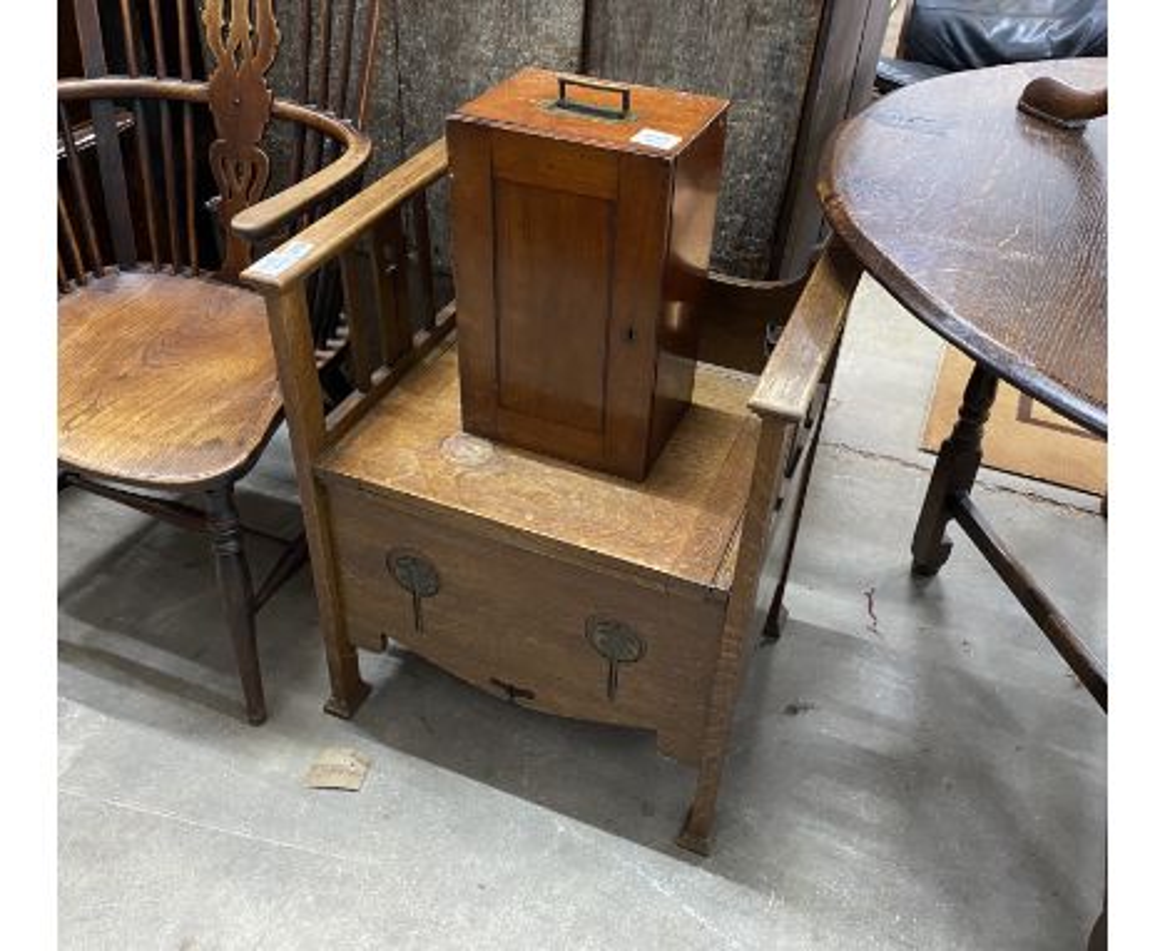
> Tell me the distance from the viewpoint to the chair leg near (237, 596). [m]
1.84 m
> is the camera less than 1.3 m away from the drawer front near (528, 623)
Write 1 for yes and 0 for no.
0
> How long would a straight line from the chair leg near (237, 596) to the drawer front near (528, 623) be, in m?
0.39 m
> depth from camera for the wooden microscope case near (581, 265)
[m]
1.55 m
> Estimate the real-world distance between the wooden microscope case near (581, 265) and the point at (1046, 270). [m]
0.47 m
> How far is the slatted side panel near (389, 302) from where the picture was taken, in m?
1.78 m
